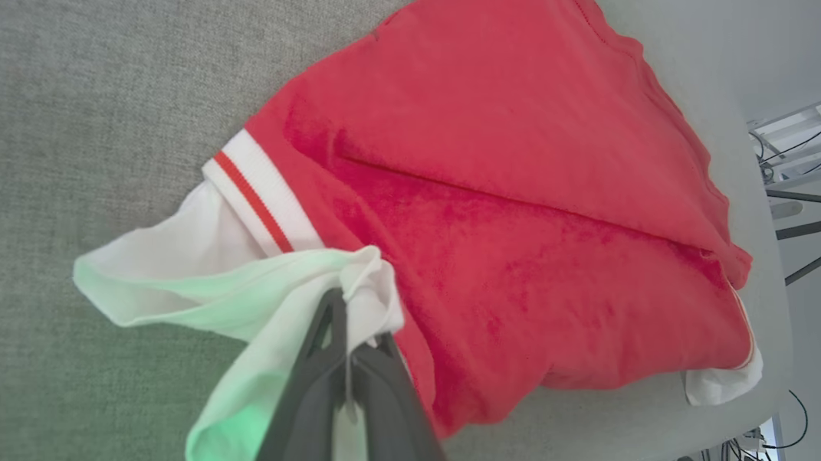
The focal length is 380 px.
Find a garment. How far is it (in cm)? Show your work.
Location: (480, 145)
Edge pixels: (356, 42), (585, 388)
Size in pixels = √((585 − 356)² + (388 − 42)²) = 415 px
Real size ≈ 19.7 cm
Distance = focal length × real size ÷ size in pixels = 380 × 19.7 ÷ 415 = 18.0 cm
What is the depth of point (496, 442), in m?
0.193
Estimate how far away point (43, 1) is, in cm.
11.0
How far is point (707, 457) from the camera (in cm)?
96.1
